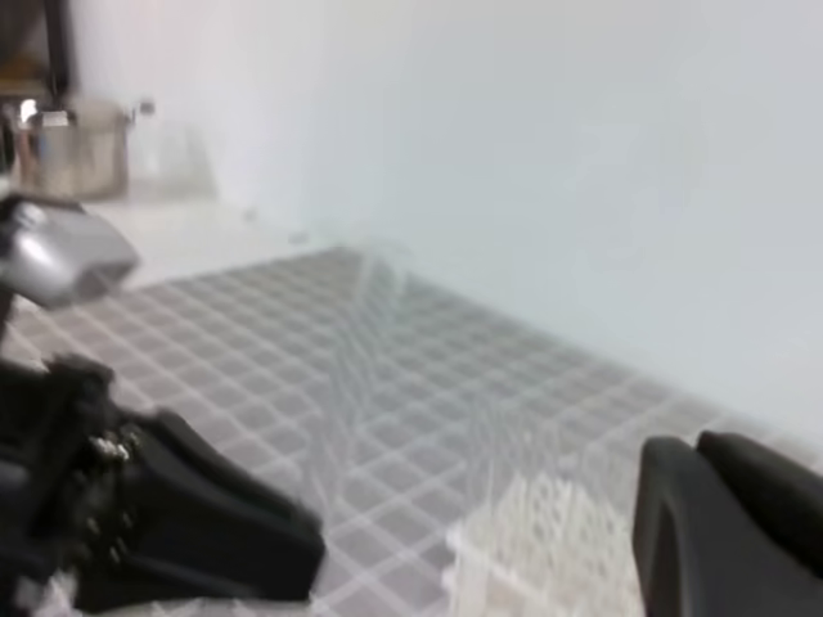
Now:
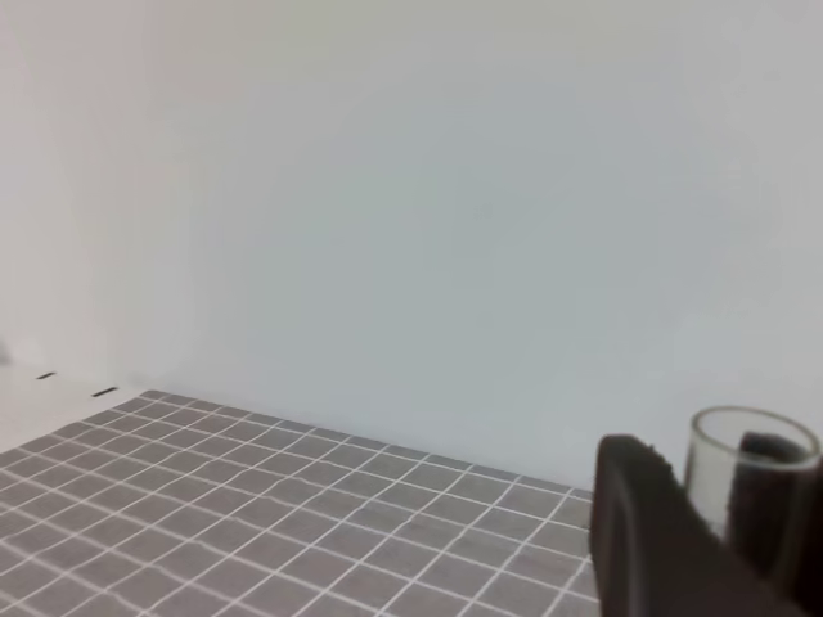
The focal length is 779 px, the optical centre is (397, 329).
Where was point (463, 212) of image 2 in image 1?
[649, 150]
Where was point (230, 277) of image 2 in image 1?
[431, 164]
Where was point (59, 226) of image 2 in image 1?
[290, 92]
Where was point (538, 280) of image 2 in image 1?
[698, 219]
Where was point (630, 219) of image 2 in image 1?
[791, 184]
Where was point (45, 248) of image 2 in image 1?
[272, 108]
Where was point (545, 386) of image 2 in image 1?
[681, 306]
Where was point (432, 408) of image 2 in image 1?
[578, 306]
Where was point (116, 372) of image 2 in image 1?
[310, 224]
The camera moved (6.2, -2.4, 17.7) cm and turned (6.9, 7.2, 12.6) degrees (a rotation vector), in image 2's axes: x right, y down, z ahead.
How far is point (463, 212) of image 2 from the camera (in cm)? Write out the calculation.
Same point in image 1: (649, 150)
Lens distortion: small
Without the rotation = (649, 150) rotated by (-6.9, -7.2, -12.6) degrees = (508, 212)
Disparity in x = 508 - 463 = 45 px
Pixels from centre = 508 - 397 = 111 px
Depth = (focal length * move right - pixels from centre * move ahead) / disparity = (779 * 6.2 - 111 * 17.7) / 45 = (4829.8 - 1964.7) / 45 = 2865.1 / 45 = 63.7 cm
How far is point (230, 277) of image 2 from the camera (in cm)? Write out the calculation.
Same point in image 1: (431, 164)
Lens distortion: small
Without the rotation = (431, 164) rotated by (-6.9, -7.2, -12.6) degrees = (308, 266)
Disparity in x = 308 - 230 = 78 px
Pixels from centre = 308 - 397 = -89 px
Depth = (focal length * move right - pixels from centre * move ahead) / disparity = (779 * 6.2 - (-89) * 17.7) / 78 = (4829.8 - (-1575.3)) / 78 = 6405.1 / 78 = 82.1 cm
